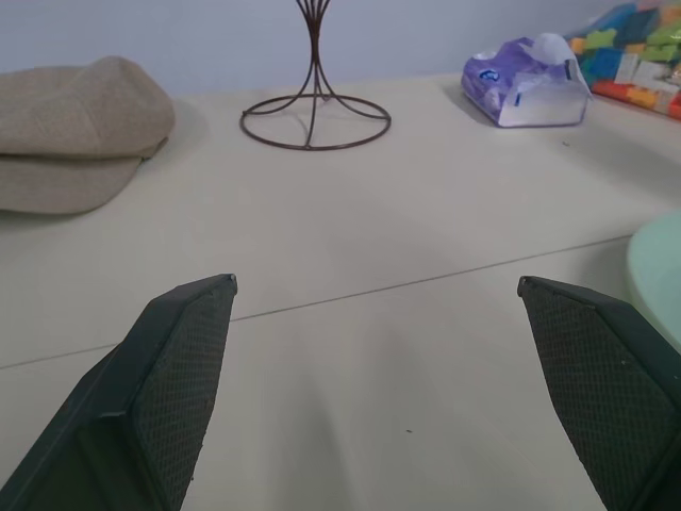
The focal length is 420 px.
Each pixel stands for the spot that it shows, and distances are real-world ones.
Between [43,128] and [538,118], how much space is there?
43.3cm

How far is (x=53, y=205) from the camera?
287 millimetres

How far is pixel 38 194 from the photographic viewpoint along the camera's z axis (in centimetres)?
28.9

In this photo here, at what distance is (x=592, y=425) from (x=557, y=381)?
1.2 centimetres

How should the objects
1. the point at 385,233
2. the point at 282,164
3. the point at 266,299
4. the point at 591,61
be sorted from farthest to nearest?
the point at 591,61, the point at 282,164, the point at 385,233, the point at 266,299

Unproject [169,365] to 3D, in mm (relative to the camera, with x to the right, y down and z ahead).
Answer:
(-27, 17, 65)

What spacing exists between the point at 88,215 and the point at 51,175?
44 millimetres

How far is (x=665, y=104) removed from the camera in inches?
17.92

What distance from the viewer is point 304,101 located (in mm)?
490

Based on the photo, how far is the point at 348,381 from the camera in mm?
187

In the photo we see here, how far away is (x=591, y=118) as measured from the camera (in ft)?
1.503

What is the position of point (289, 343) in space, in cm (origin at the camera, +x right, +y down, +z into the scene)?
(-2.5, 4.2, 20.5)

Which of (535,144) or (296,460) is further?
(535,144)

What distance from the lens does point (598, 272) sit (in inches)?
9.67

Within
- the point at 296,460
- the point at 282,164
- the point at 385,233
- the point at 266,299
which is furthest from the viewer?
the point at 282,164

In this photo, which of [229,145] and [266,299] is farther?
[229,145]

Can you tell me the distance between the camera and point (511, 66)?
44.1 cm

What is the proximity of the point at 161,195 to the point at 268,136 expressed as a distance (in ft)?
0.444

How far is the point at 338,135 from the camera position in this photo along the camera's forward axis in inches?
16.32

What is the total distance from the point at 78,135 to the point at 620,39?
573mm

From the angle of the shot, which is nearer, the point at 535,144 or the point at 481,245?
the point at 481,245

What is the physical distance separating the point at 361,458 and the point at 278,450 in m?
0.032

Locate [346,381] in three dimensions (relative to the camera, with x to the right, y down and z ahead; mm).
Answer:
(3, 55, 187)
